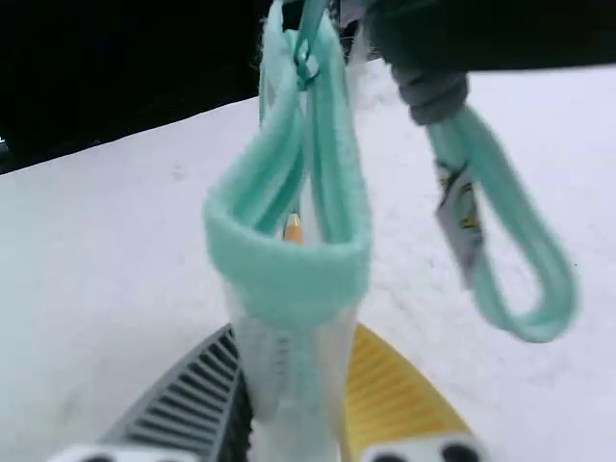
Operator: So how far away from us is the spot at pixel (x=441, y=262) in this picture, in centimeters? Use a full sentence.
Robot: Measured from the camera, the spot at pixel (x=441, y=262) is 32.7 centimeters away.
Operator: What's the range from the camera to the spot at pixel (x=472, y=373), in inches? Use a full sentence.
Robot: Looking through the camera, the spot at pixel (x=472, y=373) is about 10.4 inches away.
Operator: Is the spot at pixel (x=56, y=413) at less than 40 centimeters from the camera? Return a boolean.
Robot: True
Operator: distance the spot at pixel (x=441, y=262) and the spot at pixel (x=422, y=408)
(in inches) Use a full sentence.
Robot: Measured point to point, the spot at pixel (x=441, y=262) and the spot at pixel (x=422, y=408) are 9.8 inches apart.
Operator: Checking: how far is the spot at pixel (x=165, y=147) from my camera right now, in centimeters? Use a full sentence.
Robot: In this image, the depth of the spot at pixel (x=165, y=147) is roughly 44.8 centimeters.
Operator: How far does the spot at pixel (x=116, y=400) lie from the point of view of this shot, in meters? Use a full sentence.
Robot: The camera is separated from the spot at pixel (x=116, y=400) by 0.264 meters.
